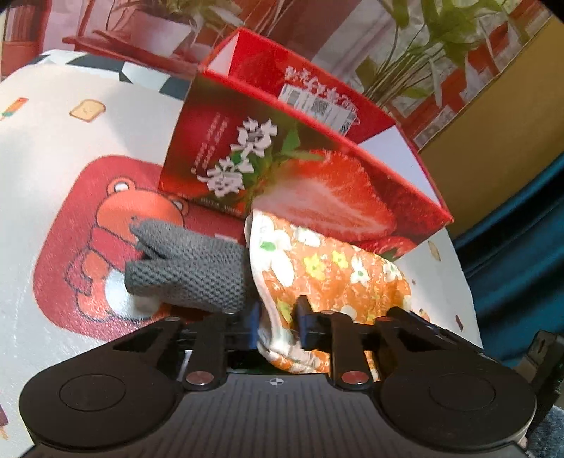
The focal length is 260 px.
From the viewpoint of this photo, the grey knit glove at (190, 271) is 151 mm away.
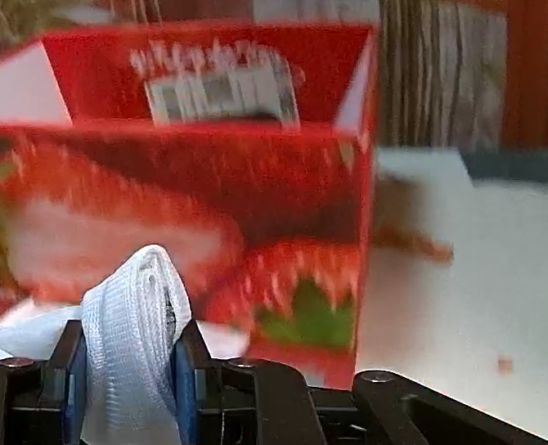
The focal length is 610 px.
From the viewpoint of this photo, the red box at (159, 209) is 316 mm away.
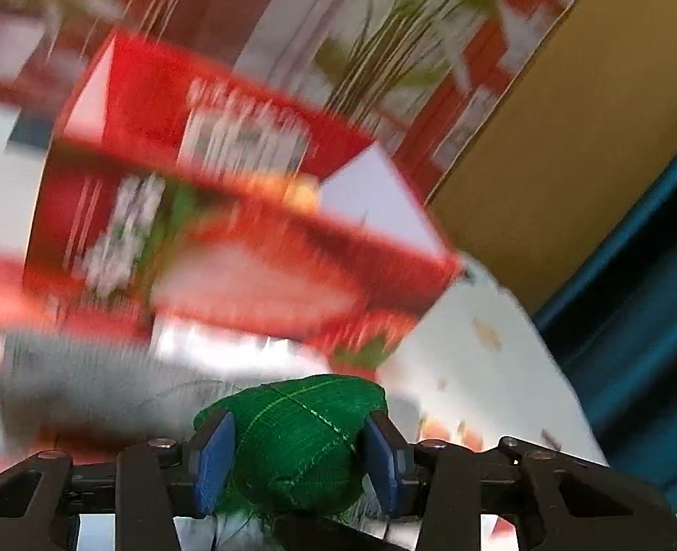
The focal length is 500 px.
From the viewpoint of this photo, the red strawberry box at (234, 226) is 291 mm away.
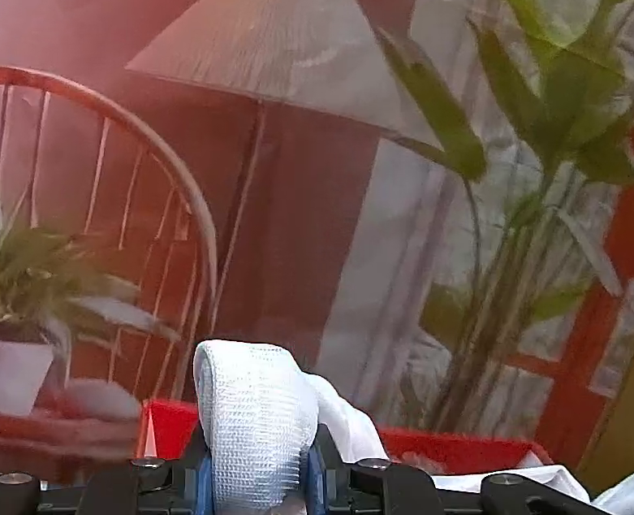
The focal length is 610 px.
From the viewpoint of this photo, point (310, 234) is 528 mm away.
